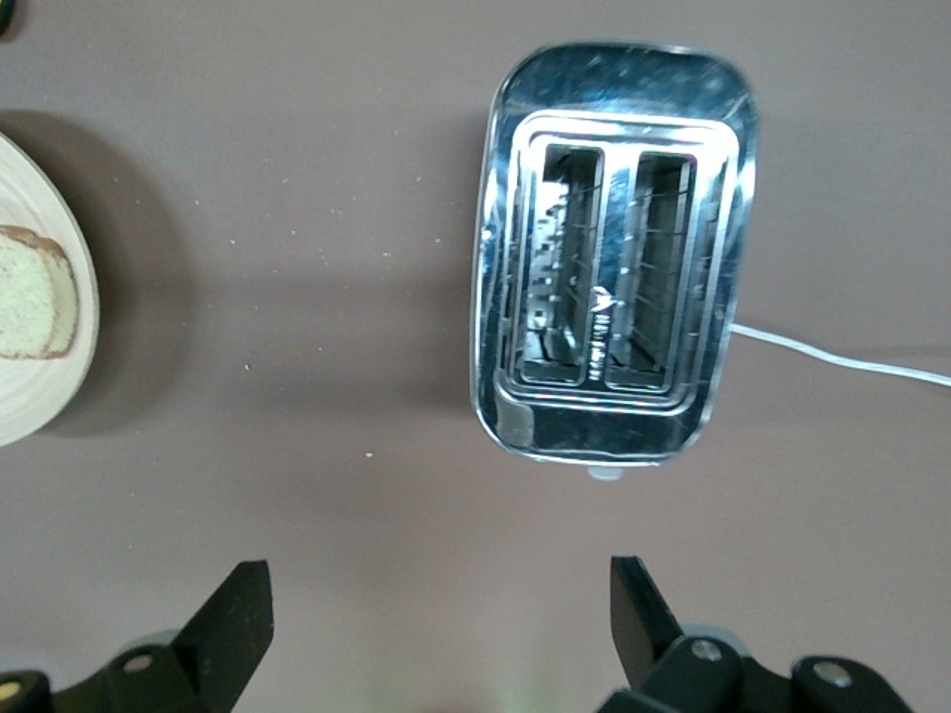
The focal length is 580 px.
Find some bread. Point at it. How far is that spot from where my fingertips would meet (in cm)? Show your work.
Where the fingertips would meet: pixel (441, 568), depth ≈ 16.4 cm
Bread: pixel (37, 282), depth ≈ 50.1 cm
Forward = object depth - fingertip depth = 50.1 - 16.4 = 33.7 cm
Right of the fingertips ≈ -37.7 cm
Down from the fingertips ≈ -12.7 cm
Total distance = √(forward² + right² + down²) = √(33.7² + (-37.7)² + (-12.7)²) = 52.1 cm
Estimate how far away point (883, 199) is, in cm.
48.5
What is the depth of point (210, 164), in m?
0.503
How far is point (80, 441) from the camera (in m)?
0.574
